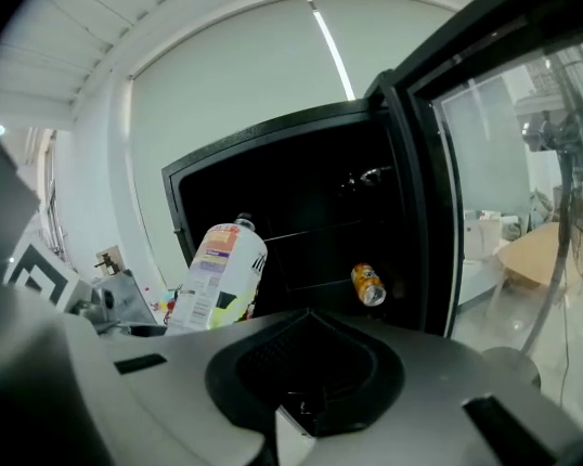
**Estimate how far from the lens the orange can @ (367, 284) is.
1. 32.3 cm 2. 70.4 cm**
1. 32.3 cm

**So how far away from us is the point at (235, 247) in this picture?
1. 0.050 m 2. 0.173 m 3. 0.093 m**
2. 0.173 m

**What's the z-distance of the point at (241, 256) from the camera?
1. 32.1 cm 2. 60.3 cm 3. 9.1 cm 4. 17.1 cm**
4. 17.1 cm

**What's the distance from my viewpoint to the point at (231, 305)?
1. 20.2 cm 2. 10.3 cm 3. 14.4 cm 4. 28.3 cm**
3. 14.4 cm

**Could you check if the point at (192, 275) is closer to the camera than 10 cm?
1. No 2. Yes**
1. No

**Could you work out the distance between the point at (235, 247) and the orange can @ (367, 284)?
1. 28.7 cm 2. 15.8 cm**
1. 28.7 cm

